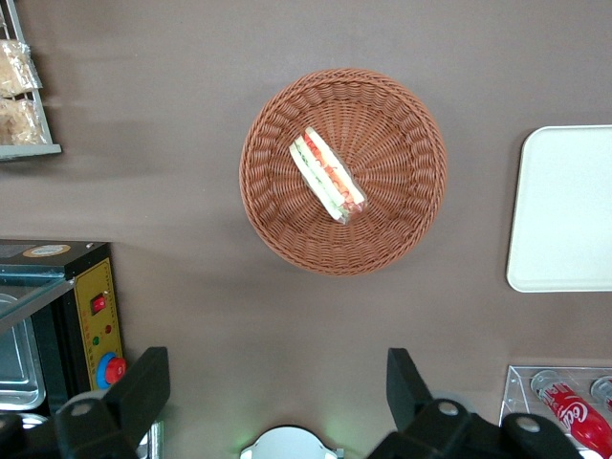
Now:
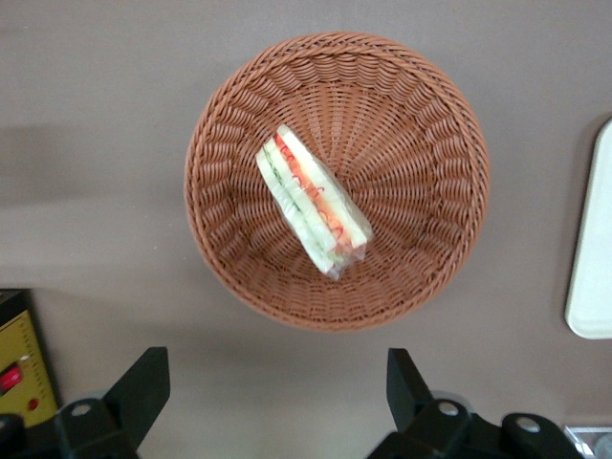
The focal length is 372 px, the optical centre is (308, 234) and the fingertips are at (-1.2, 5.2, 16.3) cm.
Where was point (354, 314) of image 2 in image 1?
[352, 263]
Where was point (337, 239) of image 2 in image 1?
[345, 198]
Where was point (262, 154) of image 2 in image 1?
[294, 146]
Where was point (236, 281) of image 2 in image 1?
[270, 235]
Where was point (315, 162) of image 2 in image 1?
[331, 151]
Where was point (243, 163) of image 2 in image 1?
[279, 153]
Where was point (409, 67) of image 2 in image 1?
[394, 92]
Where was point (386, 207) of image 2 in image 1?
[378, 188]
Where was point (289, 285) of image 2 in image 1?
[306, 243]
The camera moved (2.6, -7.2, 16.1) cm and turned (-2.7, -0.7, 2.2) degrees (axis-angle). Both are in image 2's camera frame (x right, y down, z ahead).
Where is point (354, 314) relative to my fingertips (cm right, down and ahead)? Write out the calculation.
Match in image 1: (352, 263)
Lens distortion: small
Without the rotation = (352, 263) rotated by (2.7, 0.7, -2.2) degrees = (357, 244)
Parallax in y = 244 − 314 = -70 px
Pixels from centre = 244 − 234 = 10 px
Depth = (focal length × move down − pixels from centre × move ahead) / parallax = (372 × (-7.2) − 10 × 16.1) / (-70) = (-2678.4 − 161) / (-70) = -2839.4 / (-70) = 40.6 cm
Right of the camera = (x − centre x) × depth / focal length = (354 − 308) × 40.6 / 372 = 5.0 cm
Down from the camera = (y − centre y) × depth / focal length = (314 − 234) × 40.6 / 372 = 8.7 cm
From the fingertips = (right, down, depth) − fingertips = (5.0, 8.7, 40.6) − (-1.2, 5.2, 16.3) = (6.2, 3.5, 24.3) cm
Between the fingers? no
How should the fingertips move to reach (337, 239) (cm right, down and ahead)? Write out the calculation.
Match in image 1: (345, 198)
Lens distortion: small
Without the rotation = (345, 198) rotated by (2.7, 0.7, -2.2) degrees = (348, 179)
Parallax in y = 179 − 239 = -60 px
Pixels from centre = 179 − 234 = -55 px
Depth = (focal length × move down − pixels from centre × move ahead) / parallax = (372 × (-7.2) − (-55) × 16.1) / (-60) = (-2678.4 − (-885.5)) / (-60) = -1792.9 / (-60) = 29.9 cm
Right of the camera = (x − centre x) × depth / focal length = (337 − 308) × 29.9 / 372 = 2.3 cm
Down from the camera = (y − centre y) × depth / focal length = (239 − 234) × 29.9 / 372 = 0.4 cm
From the fingertips = (right, down, depth) − fingertips = (2.3, 0.4, 29.9) − (-1.2, 5.2, 16.3) = (3.5, -4.8, 13.6) cm
Between the fingers? no
